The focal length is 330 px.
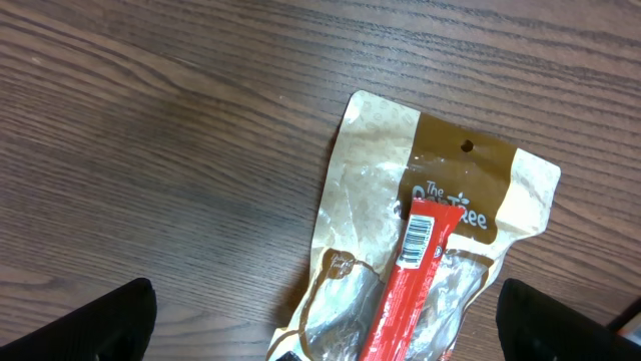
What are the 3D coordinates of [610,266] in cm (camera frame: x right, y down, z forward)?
(22.5, 6.6, 25.1)

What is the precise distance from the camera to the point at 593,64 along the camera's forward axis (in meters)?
0.20

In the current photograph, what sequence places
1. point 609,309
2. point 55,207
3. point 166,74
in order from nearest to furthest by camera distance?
point 166,74
point 55,207
point 609,309

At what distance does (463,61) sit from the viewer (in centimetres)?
19.3

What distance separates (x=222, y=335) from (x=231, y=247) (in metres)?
0.08

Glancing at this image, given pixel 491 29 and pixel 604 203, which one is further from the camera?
pixel 604 203

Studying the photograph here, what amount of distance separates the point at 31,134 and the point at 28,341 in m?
0.18

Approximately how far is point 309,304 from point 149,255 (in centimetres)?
11.4

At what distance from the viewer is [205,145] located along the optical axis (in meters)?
0.20

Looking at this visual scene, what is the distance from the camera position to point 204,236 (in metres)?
0.22

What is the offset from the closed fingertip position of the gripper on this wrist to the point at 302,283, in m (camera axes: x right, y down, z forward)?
(-0.013, 0.039, 0.139)

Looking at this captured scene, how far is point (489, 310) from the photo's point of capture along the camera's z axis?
8.8 cm

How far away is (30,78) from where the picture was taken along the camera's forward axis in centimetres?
17.9

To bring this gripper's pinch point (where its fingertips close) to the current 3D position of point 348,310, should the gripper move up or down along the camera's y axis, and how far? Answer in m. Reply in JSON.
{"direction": "down", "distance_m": 0.055}

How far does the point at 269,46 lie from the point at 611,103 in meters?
0.22

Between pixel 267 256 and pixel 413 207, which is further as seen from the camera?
pixel 267 256

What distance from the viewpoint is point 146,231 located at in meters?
0.21

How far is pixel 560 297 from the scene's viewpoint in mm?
257

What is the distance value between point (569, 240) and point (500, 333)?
0.685 feet

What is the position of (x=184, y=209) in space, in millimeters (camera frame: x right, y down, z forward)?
(-89, 18, 210)

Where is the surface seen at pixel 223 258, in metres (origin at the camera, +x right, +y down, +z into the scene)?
(-0.068, 0.053, 0.224)

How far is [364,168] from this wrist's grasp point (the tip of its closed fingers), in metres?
0.12

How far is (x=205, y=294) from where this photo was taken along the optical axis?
0.762 ft

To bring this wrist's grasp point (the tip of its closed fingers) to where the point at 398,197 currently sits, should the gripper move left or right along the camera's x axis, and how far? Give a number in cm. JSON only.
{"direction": "right", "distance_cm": 4.7}

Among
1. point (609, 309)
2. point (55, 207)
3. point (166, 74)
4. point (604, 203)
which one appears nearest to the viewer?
point (166, 74)

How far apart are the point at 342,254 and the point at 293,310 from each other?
0.06 metres

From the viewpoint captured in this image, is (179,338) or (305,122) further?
(179,338)
